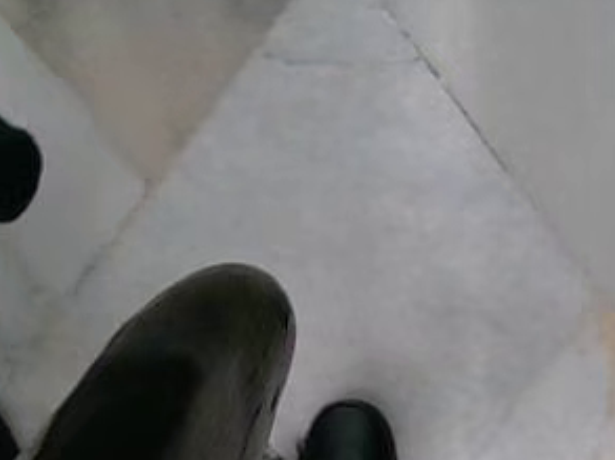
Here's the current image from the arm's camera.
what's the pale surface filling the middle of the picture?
a marble-look tiled floor
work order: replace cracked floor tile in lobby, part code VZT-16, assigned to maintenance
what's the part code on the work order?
the part code is VZT-16.
Depth estimate for point 506,301, please. [centimeters] Tell me briefly.
That's 61.6cm.
the depth at point 511,34? [centimeters] Tell me briefly.
62.6cm from the camera.
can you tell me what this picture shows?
it's a view looking down at a pale tiled floor with grey and beige patches, with a few dark rounded objects poking in from the left and bottom edges.
How far off is the marble floor at 471,148 from whoever took this picture? [centimeters] Tell me briefly.
The marble floor at 471,148 sits about 62.7cm away.
For this image, determine the depth of point 297,452. [centimeters] Tell me briefly.
63.6cm from the camera.
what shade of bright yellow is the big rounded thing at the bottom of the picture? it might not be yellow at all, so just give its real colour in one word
black
